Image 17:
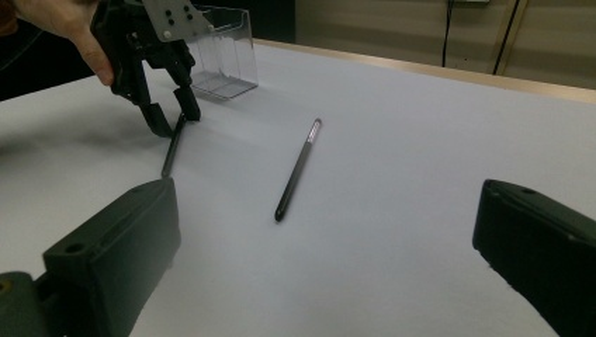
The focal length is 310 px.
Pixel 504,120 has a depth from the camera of 320 mm.
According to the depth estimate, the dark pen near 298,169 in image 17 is 271 mm from the camera.
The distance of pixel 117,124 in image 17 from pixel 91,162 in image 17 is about 83 mm.
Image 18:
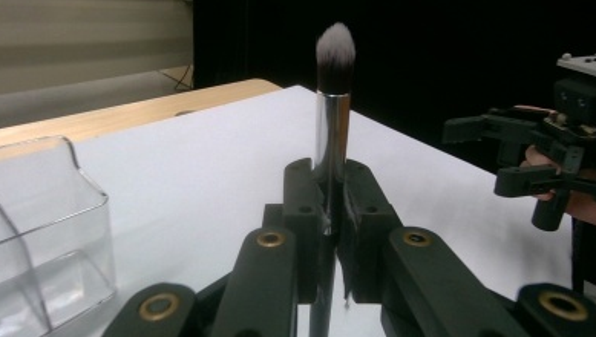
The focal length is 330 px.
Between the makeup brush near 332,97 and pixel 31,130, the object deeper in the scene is pixel 31,130.
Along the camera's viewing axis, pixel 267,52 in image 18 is 1422 mm out.
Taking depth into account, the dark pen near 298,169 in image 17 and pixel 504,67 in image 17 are 1420 mm apart.
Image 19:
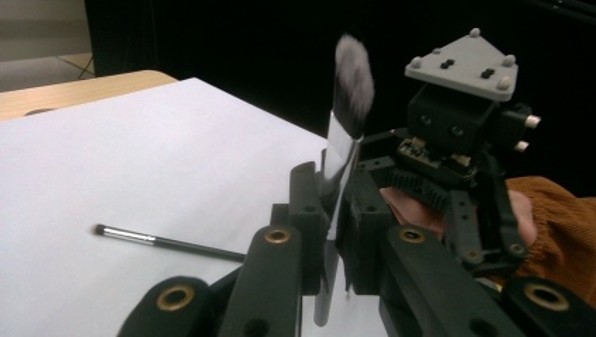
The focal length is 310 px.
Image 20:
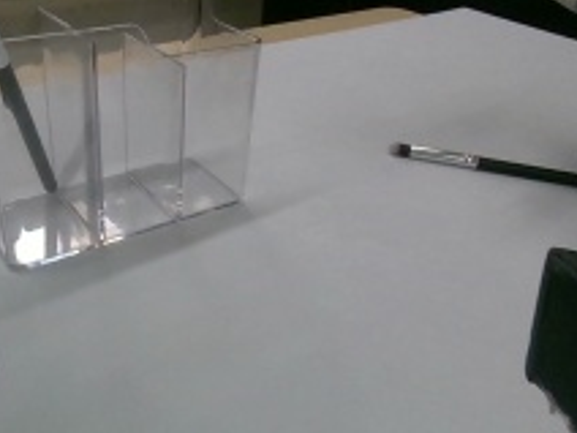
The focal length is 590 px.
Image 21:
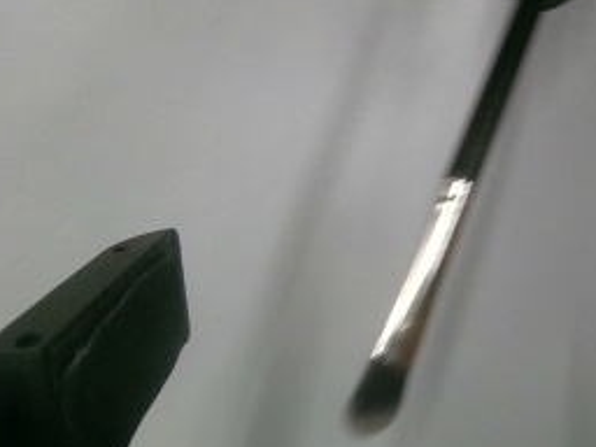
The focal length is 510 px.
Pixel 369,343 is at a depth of 159 mm.
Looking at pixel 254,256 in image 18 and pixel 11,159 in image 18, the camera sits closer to pixel 254,256 in image 18.
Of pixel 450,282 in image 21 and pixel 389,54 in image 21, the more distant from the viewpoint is pixel 389,54 in image 21.
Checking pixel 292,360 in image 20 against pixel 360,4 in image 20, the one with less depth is pixel 292,360 in image 20.
